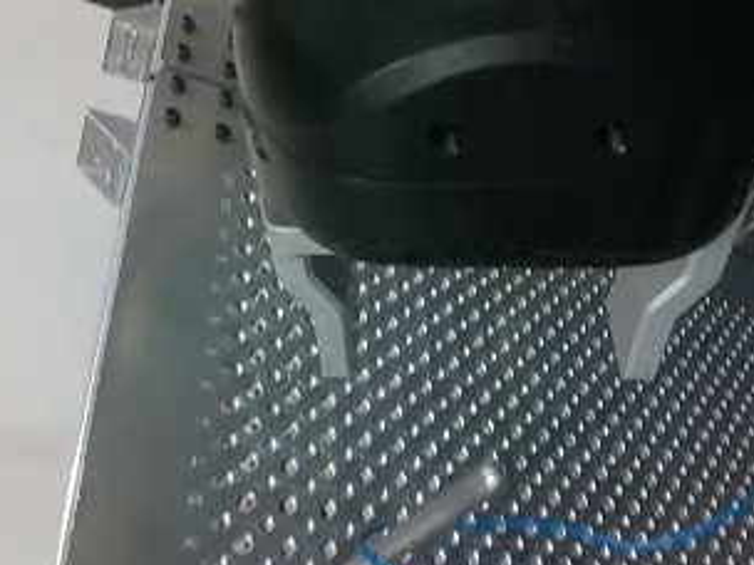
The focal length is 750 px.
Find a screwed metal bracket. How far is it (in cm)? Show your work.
Position in the image: (107, 132)
Edges: (81, 152), (129, 161)
Size in the image = sqrt((129 - 81)^2 + (161 - 152)^2) = 49 px
Actual size: about 2.7 cm
Distance = focal length * actual size / size in the image = 750 * 2.7 / 49 = 41.3 cm
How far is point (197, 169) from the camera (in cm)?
44.5
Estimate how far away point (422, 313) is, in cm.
46.8
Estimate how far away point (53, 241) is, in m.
0.393
